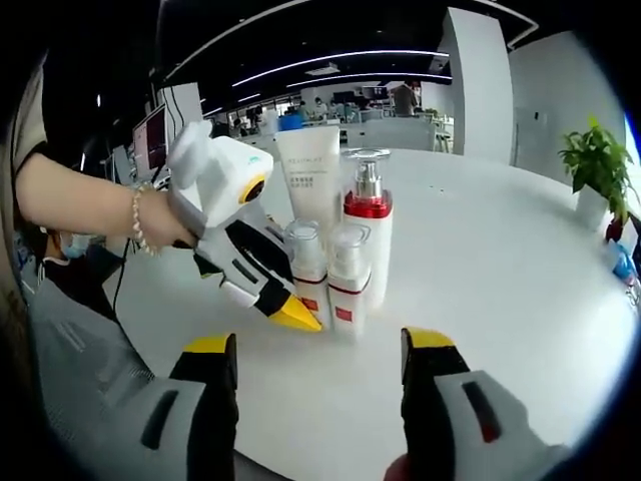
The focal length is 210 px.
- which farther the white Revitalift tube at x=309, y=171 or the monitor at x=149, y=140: The monitor
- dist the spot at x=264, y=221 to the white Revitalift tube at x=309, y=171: 7 cm
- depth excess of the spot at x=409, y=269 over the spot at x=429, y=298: 5 cm
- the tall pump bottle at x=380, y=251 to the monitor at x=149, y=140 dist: 79 cm
